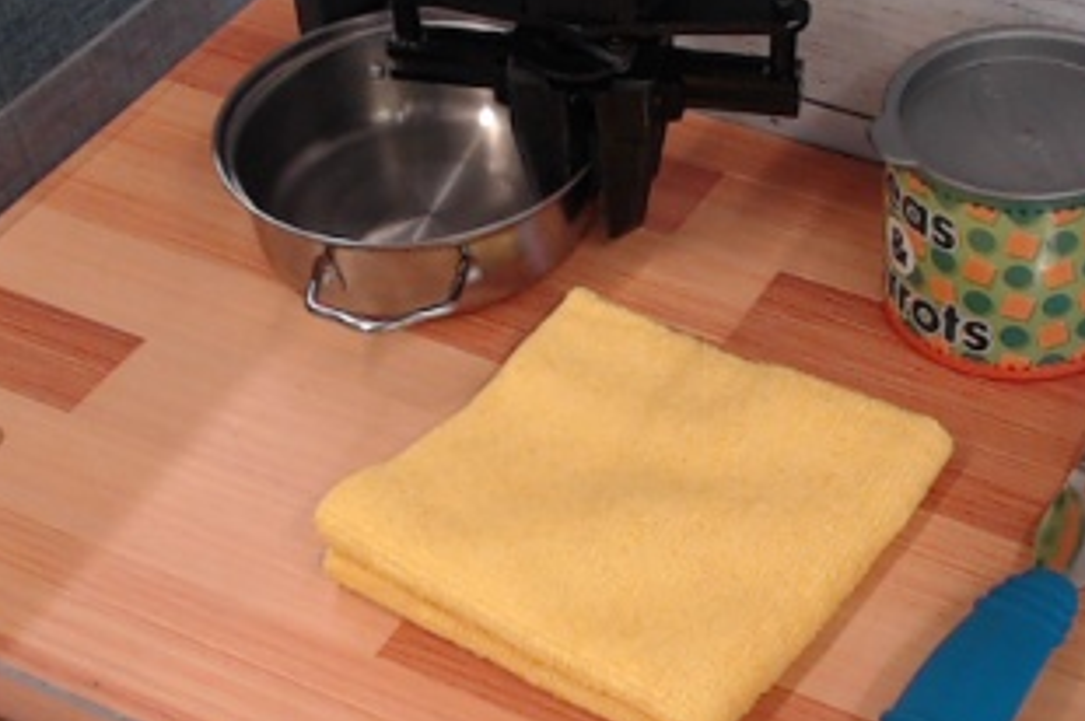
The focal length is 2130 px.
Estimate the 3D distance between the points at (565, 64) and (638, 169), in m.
0.031
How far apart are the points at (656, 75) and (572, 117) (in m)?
0.036
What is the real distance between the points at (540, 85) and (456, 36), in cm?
2.8
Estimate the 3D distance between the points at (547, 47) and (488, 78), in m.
0.019
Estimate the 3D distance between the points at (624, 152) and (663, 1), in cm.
3.9
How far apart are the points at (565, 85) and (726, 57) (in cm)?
3.9
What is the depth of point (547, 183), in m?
0.530
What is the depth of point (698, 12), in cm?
49.4
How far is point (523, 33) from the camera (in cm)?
50.6
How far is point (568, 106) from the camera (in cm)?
52.1
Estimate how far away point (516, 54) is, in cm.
50.6
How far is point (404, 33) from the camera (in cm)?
51.3
